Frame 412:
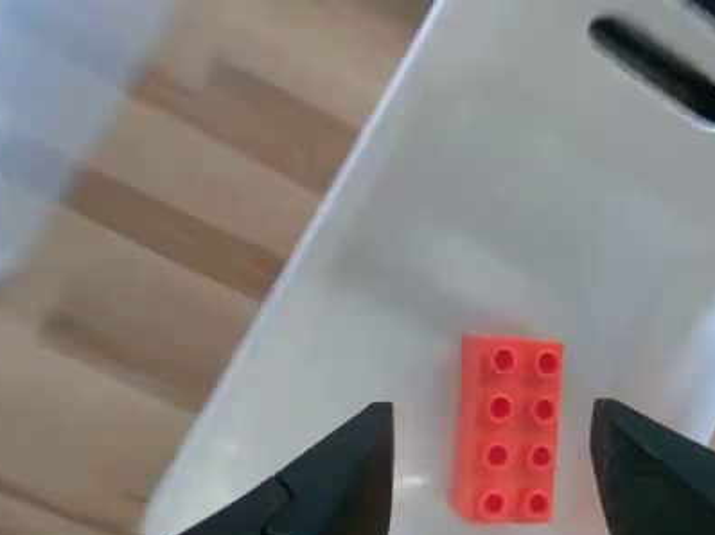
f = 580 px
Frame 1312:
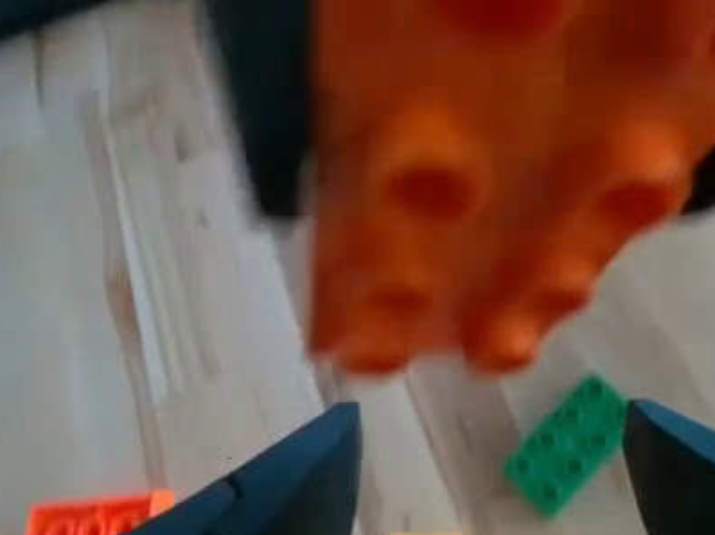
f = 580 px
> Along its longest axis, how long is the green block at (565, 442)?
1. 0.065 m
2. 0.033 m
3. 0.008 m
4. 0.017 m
1.
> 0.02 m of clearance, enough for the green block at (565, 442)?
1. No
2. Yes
1.
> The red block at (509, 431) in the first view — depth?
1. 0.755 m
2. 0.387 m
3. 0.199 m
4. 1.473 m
3.
